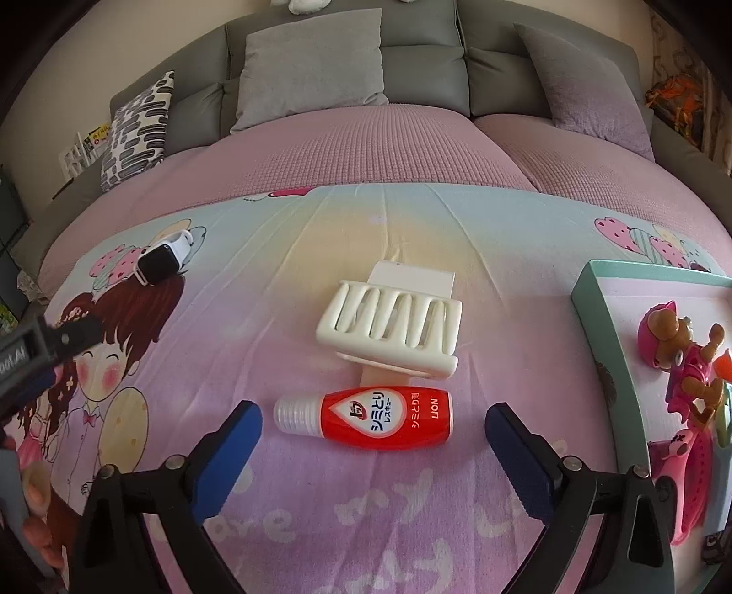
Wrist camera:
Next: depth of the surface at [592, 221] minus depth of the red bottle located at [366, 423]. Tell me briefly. The surface at [592, 221] is 8.9 cm farther back.
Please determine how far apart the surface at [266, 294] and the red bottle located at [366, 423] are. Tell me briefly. Around 10.6 cm, point to point.
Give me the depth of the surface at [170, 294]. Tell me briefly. Depth: 17.9 cm.
